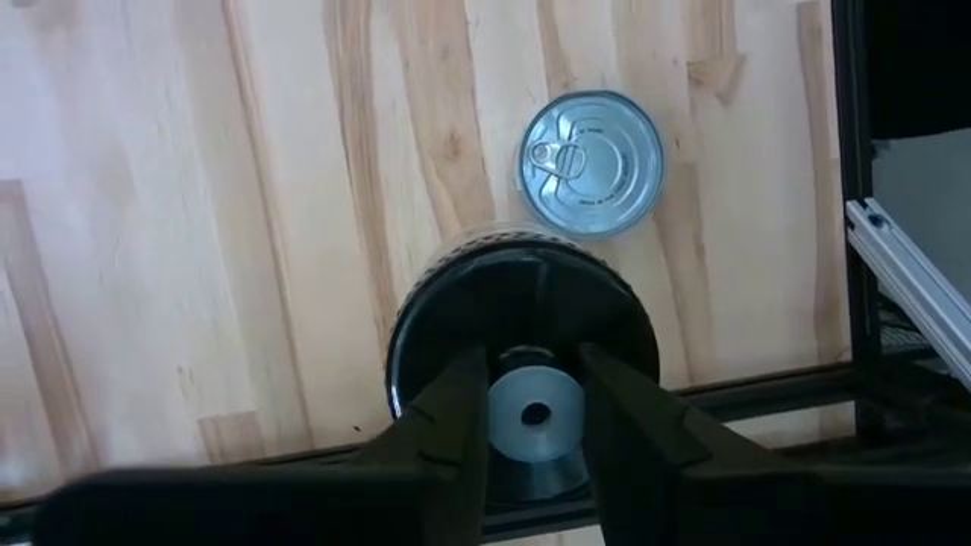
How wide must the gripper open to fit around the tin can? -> The true width of the tin can is 3.3 inches.
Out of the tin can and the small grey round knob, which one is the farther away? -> Of the tin can and the small grey round knob, the one with the larger depth is the tin can.
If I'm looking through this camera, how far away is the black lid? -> The camera's distance to the black lid comes out to 4.5 inches.
